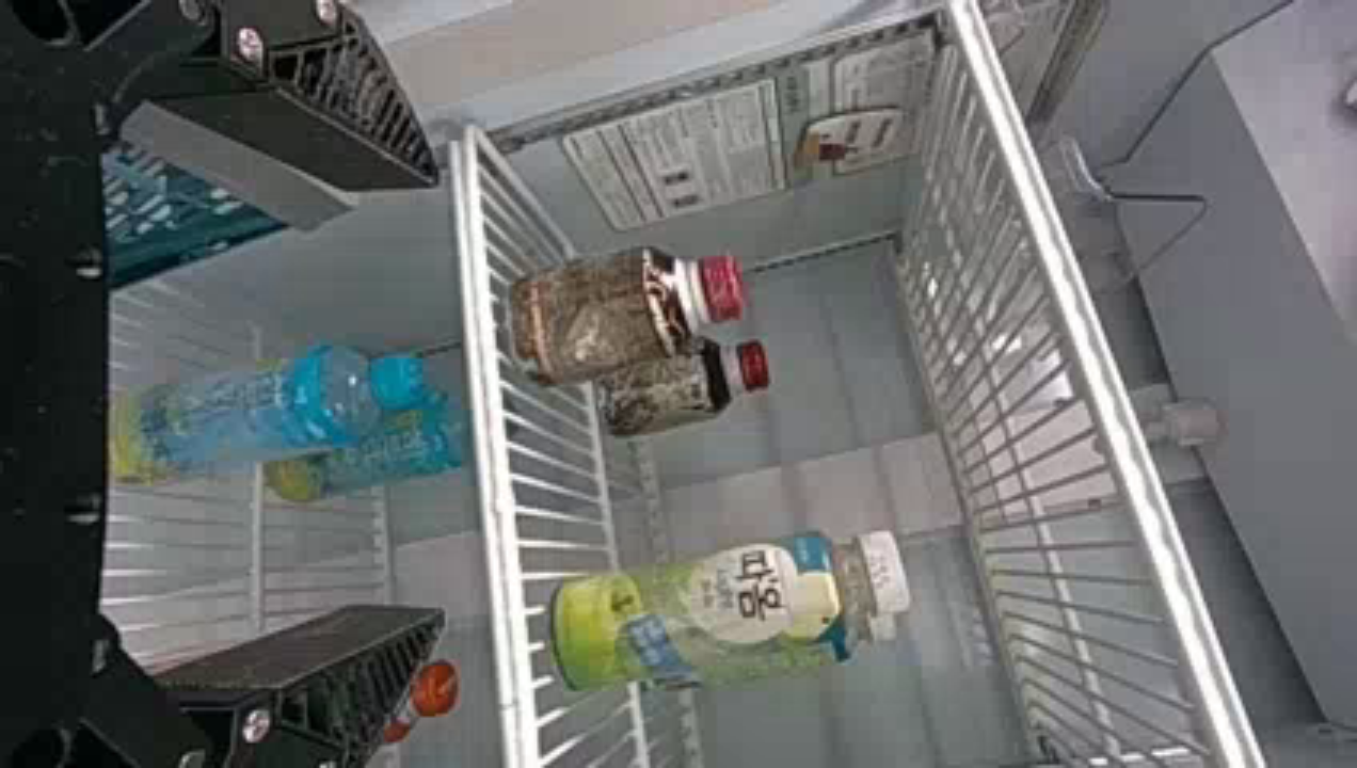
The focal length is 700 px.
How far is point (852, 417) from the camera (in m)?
0.656
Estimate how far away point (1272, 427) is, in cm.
49.2
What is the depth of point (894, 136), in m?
0.502
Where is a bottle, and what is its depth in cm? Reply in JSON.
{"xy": [760, 612], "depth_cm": 33.3}
